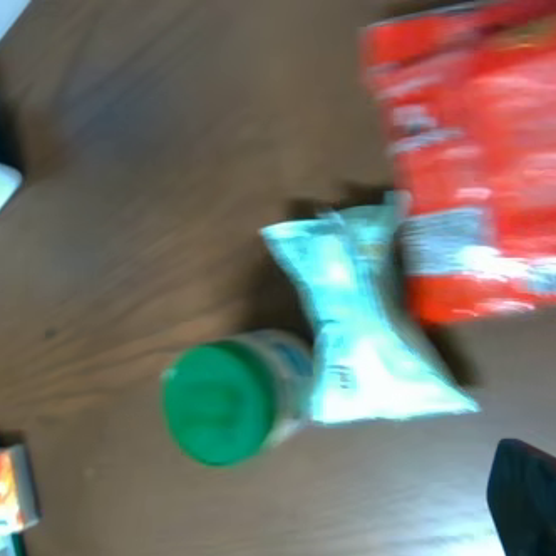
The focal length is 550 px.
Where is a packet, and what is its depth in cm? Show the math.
Location: (382, 379)
Edges: (341, 212), (396, 419)
Size in pixels = √((396 − 341)² + (419 − 212)²) = 214 px
Physical size ≈ 11.7 cm
Depth = focal length × physical size / size in pixels = 550 × 11.7 / 214 = 30.1 cm
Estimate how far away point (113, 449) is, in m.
0.455
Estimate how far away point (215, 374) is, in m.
0.287
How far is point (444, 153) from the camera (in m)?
0.256
